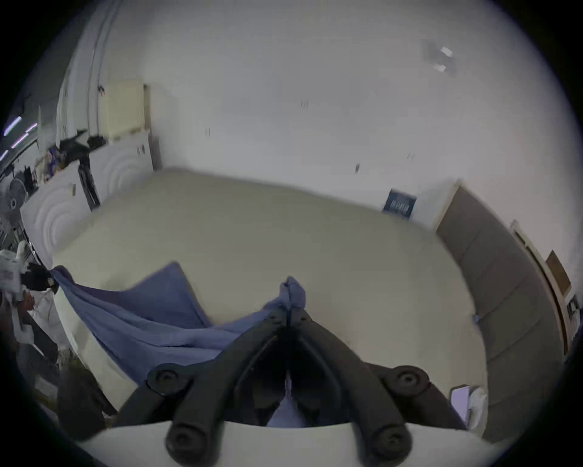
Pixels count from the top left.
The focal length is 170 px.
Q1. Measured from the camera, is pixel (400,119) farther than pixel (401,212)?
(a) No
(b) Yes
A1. a

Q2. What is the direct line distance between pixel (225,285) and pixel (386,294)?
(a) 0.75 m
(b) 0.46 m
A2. b

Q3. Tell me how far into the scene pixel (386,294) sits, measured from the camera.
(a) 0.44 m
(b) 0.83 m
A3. a

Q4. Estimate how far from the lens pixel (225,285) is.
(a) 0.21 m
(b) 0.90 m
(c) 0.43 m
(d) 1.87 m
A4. c

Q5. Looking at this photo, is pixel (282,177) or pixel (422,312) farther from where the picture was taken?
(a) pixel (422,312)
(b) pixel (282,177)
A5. b

